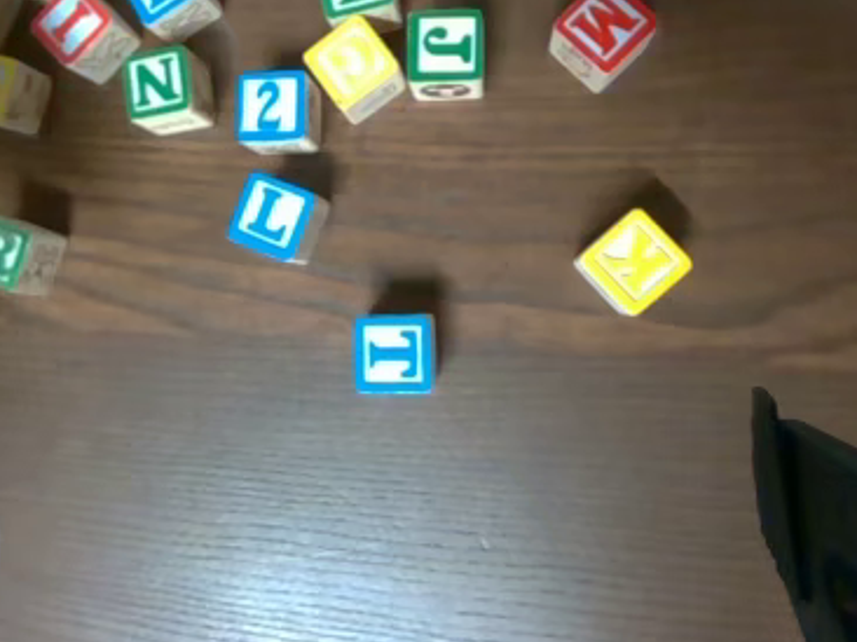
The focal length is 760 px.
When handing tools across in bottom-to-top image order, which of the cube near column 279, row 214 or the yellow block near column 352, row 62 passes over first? The cube
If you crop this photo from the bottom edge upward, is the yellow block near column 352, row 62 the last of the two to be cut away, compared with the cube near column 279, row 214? Yes
